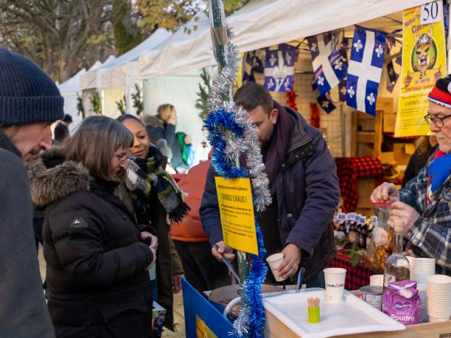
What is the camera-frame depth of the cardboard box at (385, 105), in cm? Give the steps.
Opposite edges: (376, 107), (394, 107)
Physical size across the view: about 23.6 cm
Size in the image = 394 - 376 = 18 px
Focal length: about 540 px
Distance from the camera = focal length * physical size / size in the image = 540 * 23.6 / 18 = 708.0 cm
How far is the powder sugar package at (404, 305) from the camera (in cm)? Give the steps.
Opposite edges: (405, 280), (405, 325)
Physical size across the view: about 14.5 cm
Size in the image = 325 - 280 = 45 px
Distance from the camera = focal length * physical size / size in the image = 540 * 14.5 / 45 = 174.0 cm
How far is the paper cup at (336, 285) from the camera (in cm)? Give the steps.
Opposite edges: (335, 267), (335, 302)
Physical size across the view: about 12.4 cm
Size in the image = 302 - 267 = 35 px
Distance from the camera = focal length * physical size / size in the image = 540 * 12.4 / 35 = 191.3 cm
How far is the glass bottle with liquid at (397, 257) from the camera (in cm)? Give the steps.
Opposite edges: (396, 218), (396, 281)
Physical size across the view: about 22.3 cm
Size in the image = 281 - 218 = 63 px
Distance from the camera = focal length * physical size / size in the image = 540 * 22.3 / 63 = 191.1 cm
